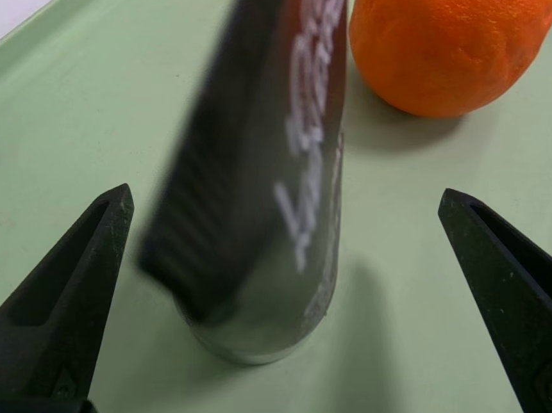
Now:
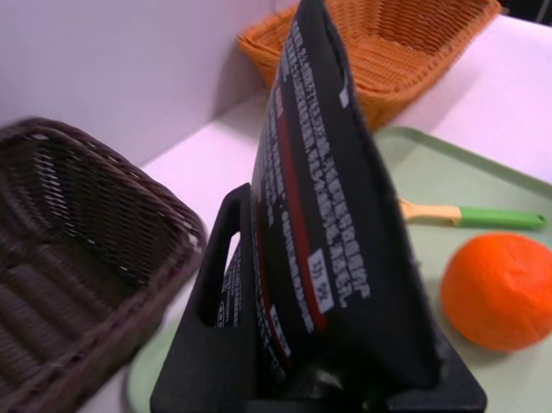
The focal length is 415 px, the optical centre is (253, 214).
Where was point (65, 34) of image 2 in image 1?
out of view
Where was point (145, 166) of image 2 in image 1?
out of view
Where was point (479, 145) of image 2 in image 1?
out of view
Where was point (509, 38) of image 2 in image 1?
out of view
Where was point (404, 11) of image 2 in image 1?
out of view
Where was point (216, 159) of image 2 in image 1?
out of view
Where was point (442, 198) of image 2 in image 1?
out of view
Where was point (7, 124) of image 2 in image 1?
out of view
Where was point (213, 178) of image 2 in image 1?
out of view
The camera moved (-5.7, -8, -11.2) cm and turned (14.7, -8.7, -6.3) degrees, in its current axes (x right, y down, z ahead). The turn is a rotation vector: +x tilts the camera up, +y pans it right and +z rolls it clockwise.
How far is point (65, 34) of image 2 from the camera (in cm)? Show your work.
In image 1: out of view, so can't triangulate
Depth ≈ 30.2 cm
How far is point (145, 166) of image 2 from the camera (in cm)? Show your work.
In image 1: out of view, so can't triangulate
Depth ≈ 43.9 cm
